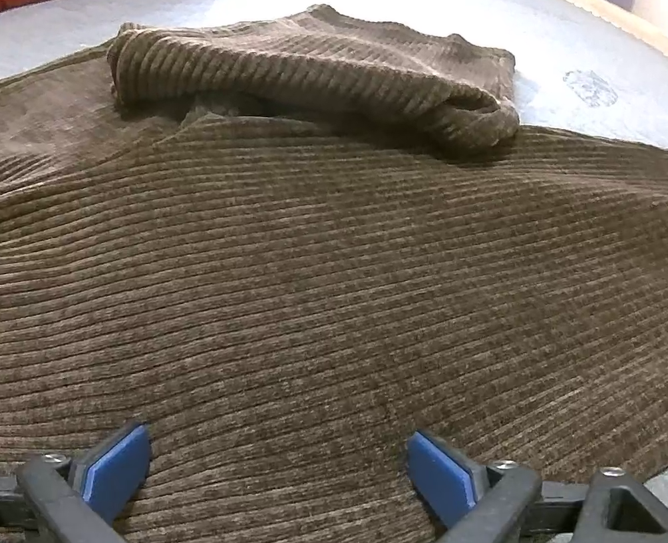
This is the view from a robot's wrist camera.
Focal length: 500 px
shallower of the spot at pixel 438,132 and the spot at pixel 372,522	the spot at pixel 372,522
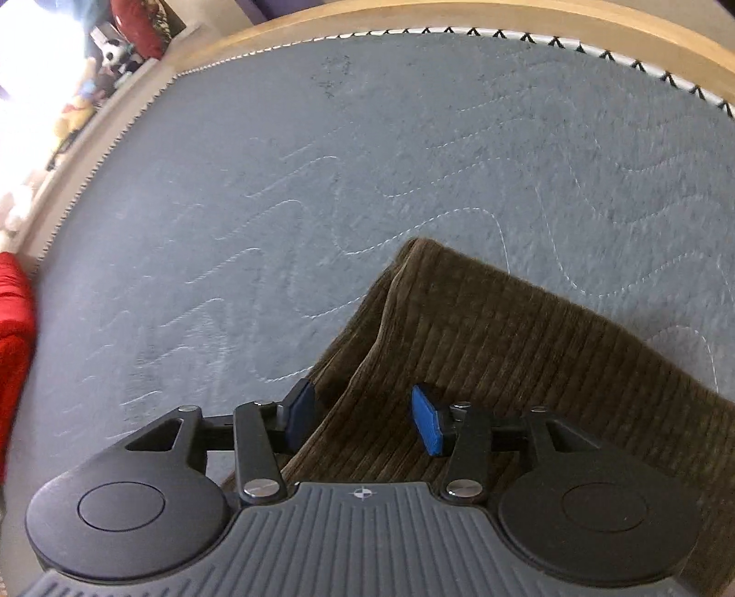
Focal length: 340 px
shallower of the spot at pixel 188,422 and the spot at pixel 470,28	the spot at pixel 188,422
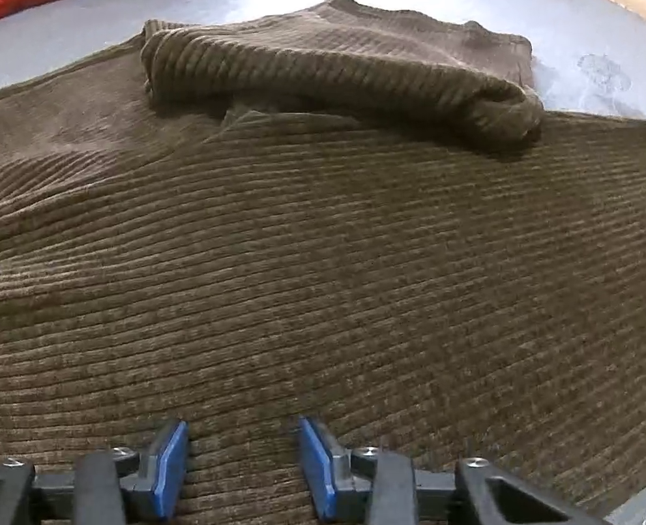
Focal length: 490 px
shallower of the spot at pixel 286,484 and the spot at pixel 359,86	the spot at pixel 286,484
